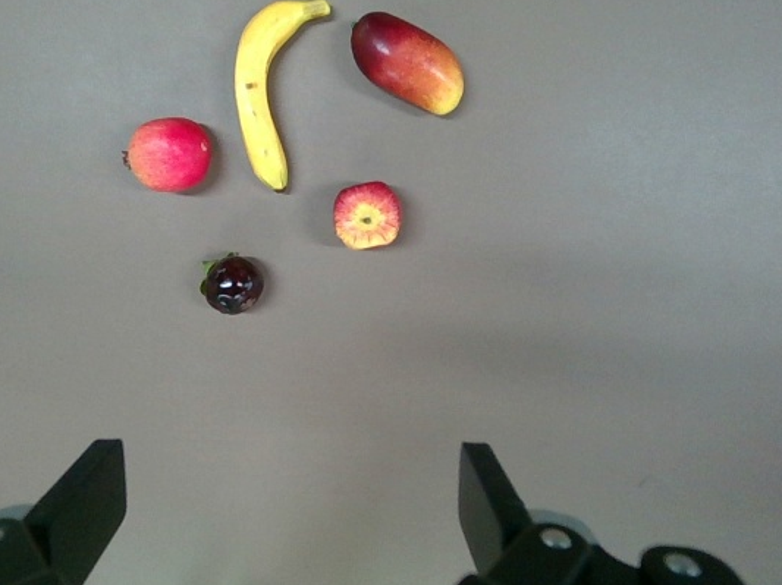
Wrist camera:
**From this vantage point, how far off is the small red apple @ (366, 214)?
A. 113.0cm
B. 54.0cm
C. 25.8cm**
B

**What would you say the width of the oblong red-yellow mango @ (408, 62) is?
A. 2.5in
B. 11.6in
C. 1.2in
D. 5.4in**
A

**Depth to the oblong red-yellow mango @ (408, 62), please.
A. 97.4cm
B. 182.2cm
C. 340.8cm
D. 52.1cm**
D

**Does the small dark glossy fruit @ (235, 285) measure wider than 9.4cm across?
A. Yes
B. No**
B

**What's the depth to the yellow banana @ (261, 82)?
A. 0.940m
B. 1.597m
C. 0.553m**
C

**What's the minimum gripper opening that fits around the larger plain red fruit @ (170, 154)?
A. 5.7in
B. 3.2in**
B

